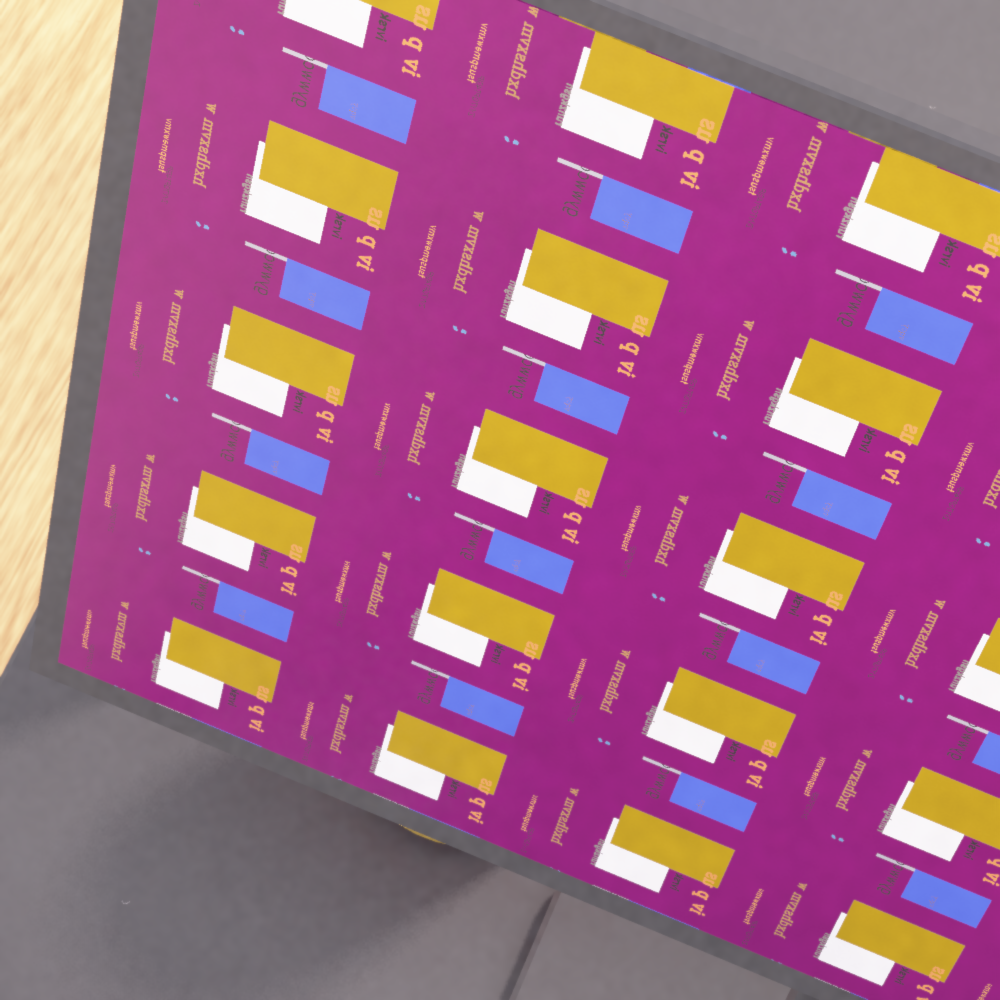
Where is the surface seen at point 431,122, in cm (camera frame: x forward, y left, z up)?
(85.8, 1.7, 9.1)

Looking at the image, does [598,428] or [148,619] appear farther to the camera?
[148,619]

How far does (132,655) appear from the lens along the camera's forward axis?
3.502 ft

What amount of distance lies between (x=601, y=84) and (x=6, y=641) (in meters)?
1.498

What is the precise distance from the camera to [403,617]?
1.006 meters

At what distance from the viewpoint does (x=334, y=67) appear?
0.856 metres

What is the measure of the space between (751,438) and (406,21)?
0.145 m

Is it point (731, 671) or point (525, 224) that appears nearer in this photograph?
point (525, 224)

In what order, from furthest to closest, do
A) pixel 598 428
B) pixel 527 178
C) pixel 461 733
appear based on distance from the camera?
pixel 461 733 > pixel 598 428 > pixel 527 178

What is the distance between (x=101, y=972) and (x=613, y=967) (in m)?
0.170

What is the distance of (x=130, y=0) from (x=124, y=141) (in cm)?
4.9

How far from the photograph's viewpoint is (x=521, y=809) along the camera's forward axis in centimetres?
105.5

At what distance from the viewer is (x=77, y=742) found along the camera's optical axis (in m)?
1.210

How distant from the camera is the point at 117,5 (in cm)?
263.2

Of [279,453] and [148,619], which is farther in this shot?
[148,619]

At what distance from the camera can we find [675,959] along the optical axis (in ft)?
3.903

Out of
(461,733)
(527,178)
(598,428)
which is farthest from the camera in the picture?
(461,733)

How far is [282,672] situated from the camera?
1047mm

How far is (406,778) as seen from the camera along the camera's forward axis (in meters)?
1.064

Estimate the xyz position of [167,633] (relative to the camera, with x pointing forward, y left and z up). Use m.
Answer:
(1.053, 0.099, -0.040)

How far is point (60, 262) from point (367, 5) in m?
1.660

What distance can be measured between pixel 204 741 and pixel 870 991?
0.216m

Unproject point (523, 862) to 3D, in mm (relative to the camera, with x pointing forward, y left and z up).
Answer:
(1076, -7, -110)
